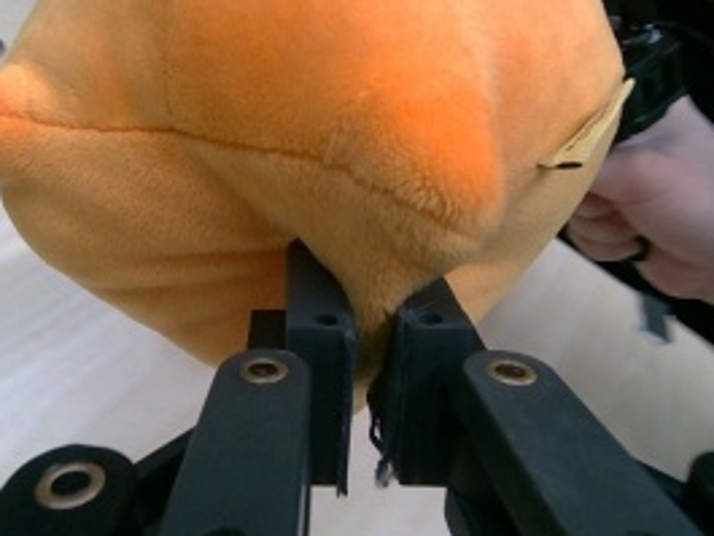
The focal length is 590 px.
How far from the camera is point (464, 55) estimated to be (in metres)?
0.086

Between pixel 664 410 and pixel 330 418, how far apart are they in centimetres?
36.0

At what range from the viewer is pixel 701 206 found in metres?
0.261

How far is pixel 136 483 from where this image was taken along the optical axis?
59 millimetres

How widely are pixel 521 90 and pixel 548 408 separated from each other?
0.069 m

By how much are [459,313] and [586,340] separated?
34.6 cm

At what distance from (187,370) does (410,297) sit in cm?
18.9

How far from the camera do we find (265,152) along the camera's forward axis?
85 mm

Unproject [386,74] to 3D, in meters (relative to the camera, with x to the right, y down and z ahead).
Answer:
(0.004, -0.027, 0.081)

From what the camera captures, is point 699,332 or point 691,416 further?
point 699,332

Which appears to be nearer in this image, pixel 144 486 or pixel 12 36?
pixel 144 486

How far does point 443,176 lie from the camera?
79 mm

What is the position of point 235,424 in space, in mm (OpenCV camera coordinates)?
(-13, 16, 61)

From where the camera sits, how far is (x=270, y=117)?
0.084 meters

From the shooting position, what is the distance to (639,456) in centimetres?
34.1

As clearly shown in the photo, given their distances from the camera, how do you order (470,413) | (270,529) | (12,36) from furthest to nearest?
1. (12,36)
2. (470,413)
3. (270,529)

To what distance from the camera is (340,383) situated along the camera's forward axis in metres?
0.080
